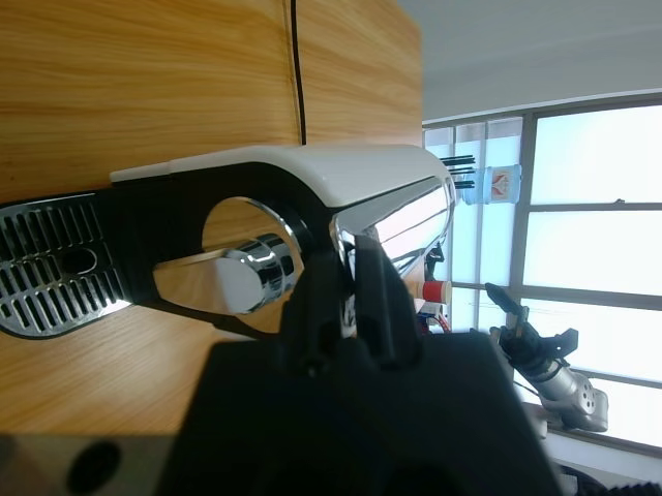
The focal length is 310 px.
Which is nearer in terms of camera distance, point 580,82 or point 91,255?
point 91,255

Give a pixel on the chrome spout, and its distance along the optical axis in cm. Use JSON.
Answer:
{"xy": [243, 284], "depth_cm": 12.2}

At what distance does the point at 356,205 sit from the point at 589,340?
2638mm

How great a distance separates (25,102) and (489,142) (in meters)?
2.363

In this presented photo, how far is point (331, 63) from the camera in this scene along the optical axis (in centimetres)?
46.7

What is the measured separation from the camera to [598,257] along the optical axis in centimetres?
194.8

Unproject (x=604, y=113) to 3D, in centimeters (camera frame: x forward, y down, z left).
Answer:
(176.2, -91.0, -156.5)

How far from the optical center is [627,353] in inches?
78.01

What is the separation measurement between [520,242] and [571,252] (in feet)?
0.992

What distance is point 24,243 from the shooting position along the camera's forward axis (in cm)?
17.3

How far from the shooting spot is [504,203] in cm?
191.6

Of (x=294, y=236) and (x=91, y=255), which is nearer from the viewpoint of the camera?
(x=294, y=236)

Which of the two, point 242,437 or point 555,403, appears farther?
point 555,403

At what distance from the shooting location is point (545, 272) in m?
2.107

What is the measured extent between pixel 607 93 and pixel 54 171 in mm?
2272

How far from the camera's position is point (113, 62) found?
222 mm

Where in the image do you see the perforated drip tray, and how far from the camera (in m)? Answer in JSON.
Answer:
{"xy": [53, 270], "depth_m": 0.186}

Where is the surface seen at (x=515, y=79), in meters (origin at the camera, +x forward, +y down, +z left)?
(1.733, -1.076, -1.011)

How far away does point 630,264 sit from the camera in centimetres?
187.9

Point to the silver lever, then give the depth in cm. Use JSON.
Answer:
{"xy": [397, 221], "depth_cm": 15.0}
